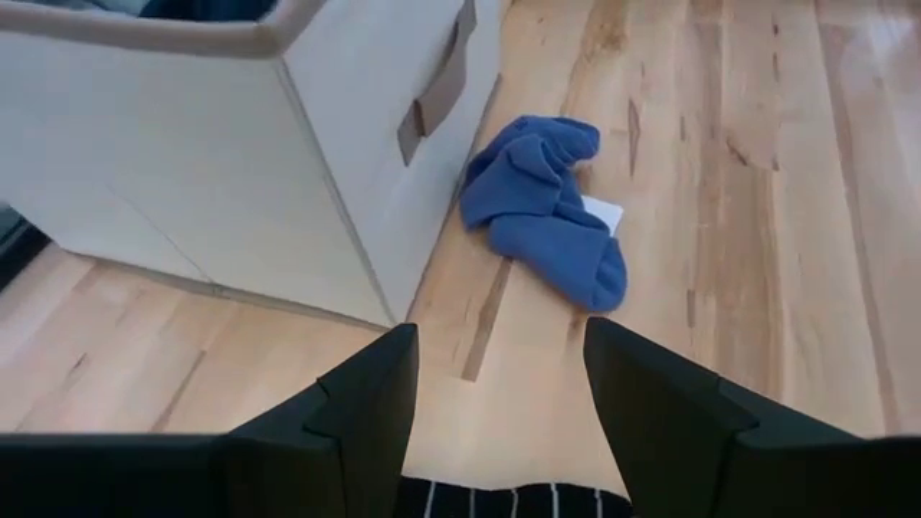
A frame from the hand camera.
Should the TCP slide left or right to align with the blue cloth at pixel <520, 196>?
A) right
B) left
A

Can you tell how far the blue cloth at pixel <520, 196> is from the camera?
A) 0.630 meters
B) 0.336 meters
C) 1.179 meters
B

